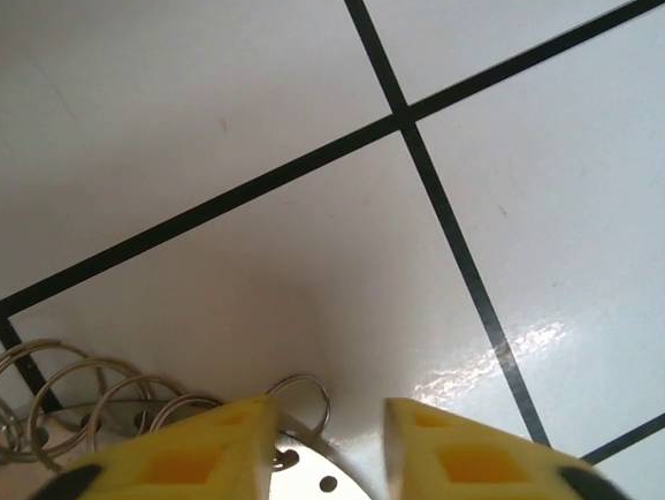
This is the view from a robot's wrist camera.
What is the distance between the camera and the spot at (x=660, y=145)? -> 11.2cm
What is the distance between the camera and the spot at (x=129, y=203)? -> 9.7cm
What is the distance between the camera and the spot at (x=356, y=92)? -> 10.1cm
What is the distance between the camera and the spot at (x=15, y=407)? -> 9.9cm
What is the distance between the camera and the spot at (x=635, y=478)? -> 12.2cm
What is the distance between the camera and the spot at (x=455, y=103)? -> 10.4cm
